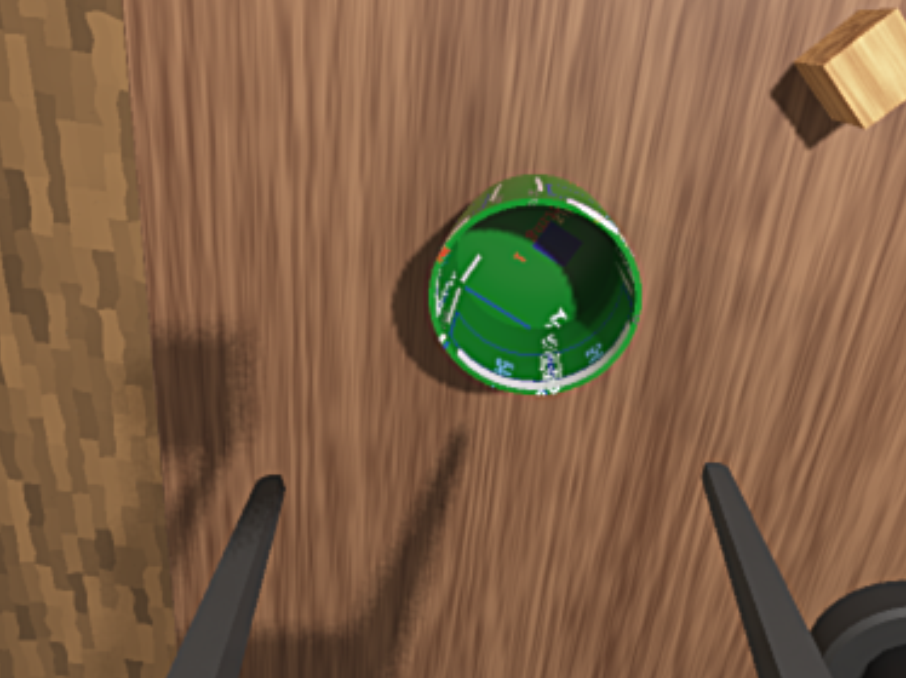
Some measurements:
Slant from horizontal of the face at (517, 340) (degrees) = 85
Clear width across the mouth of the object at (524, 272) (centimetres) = 7.3
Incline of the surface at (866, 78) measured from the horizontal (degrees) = 0
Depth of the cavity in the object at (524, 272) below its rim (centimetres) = 4.9
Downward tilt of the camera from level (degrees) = 63
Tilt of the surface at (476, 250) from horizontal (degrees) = 0
